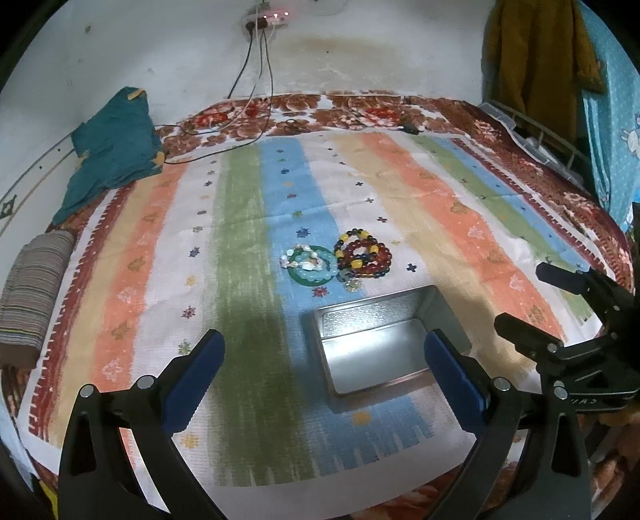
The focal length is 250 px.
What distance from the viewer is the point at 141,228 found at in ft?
1.36

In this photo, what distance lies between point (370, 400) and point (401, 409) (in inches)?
1.85

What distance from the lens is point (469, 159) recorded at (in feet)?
2.24

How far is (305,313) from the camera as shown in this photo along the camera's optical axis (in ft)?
1.00

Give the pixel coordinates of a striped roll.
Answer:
[32, 295]

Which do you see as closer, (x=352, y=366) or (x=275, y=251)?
(x=352, y=366)

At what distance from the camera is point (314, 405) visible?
225 millimetres

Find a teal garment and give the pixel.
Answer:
(112, 152)

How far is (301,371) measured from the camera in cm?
25.1

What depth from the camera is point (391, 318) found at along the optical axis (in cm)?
28.2

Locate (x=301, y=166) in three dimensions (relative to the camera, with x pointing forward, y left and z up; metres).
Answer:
(0.564, 0.055, 0.239)

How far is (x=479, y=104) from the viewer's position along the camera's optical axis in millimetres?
975

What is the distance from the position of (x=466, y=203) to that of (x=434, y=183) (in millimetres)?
93

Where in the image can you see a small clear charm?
(352, 283)

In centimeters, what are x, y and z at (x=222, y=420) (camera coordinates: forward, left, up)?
(20.4, 10.7, -16.4)

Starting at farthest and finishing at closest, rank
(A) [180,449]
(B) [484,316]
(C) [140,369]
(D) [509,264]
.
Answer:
(D) [509,264] > (B) [484,316] > (C) [140,369] > (A) [180,449]

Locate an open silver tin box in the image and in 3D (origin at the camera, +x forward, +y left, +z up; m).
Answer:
(380, 339), at (0.278, -0.066, -0.090)

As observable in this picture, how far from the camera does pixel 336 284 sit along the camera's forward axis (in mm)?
340

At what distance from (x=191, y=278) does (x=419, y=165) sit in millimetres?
594

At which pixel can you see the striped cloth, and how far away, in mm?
(460, 224), 432 mm

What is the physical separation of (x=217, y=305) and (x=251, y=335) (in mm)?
69
